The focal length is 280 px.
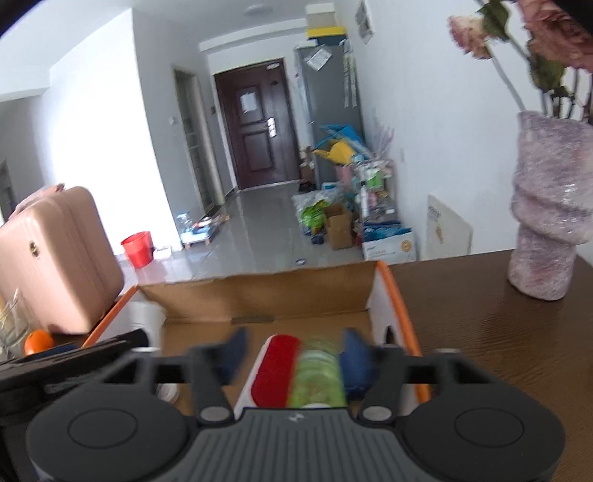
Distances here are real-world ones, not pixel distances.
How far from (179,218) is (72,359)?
9.429 feet

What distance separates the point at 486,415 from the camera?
47mm

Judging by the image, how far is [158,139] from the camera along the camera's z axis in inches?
88.40

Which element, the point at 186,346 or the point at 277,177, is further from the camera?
the point at 277,177

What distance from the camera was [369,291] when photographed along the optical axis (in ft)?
1.038

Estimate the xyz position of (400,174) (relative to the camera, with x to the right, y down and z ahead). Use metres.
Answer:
(0.646, -0.592, 1.590)

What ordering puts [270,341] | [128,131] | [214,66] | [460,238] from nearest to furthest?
[270,341] → [460,238] → [128,131] → [214,66]

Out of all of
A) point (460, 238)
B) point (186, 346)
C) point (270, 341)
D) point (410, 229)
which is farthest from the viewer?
point (410, 229)

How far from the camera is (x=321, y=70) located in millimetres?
2175

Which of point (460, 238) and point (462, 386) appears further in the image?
point (460, 238)

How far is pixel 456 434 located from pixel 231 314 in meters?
0.330

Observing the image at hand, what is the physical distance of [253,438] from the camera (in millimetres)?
48

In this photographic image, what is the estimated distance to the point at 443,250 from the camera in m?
1.083

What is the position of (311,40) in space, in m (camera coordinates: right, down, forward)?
(0.138, -2.259, 2.058)

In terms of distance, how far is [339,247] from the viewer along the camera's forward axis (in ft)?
6.991

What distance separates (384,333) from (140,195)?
2784mm

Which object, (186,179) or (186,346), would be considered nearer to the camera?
(186,346)

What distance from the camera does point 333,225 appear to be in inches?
80.88

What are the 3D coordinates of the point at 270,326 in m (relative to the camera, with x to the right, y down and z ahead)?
(-0.034, 0.072, 0.336)

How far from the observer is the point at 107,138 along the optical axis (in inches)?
80.05

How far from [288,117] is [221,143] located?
3.777ft

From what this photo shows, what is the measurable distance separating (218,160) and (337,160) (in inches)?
89.87

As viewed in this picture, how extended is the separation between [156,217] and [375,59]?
2.410 meters
